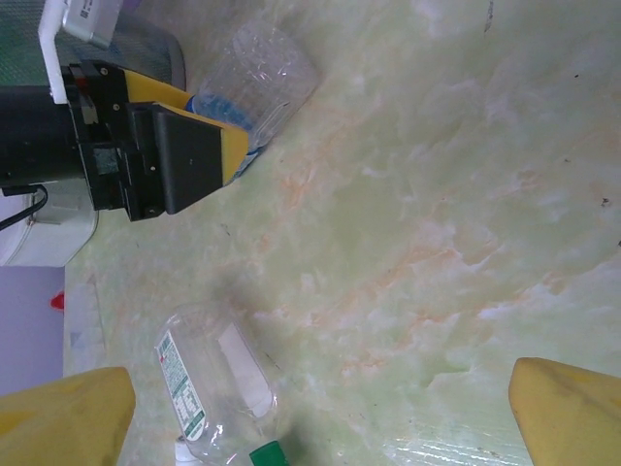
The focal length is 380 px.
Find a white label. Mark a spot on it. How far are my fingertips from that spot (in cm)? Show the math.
Where the fingertips would meet: at (320, 381), depth ≈ 9.3 cm
White label: at (190, 413), depth ≈ 24.9 cm
Forward = object depth − fingertip depth = 24.9 − 9.3 = 15.6 cm
Right of the fingertips ≈ -8.3 cm
Down from the fingertips ≈ 8.3 cm
Total distance = √(forward² + right² + down²) = √(15.6² + (-8.3)² + 8.3²) = 19.5 cm
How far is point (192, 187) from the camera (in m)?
0.218
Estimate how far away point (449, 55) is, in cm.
20.9
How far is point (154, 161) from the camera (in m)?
0.205
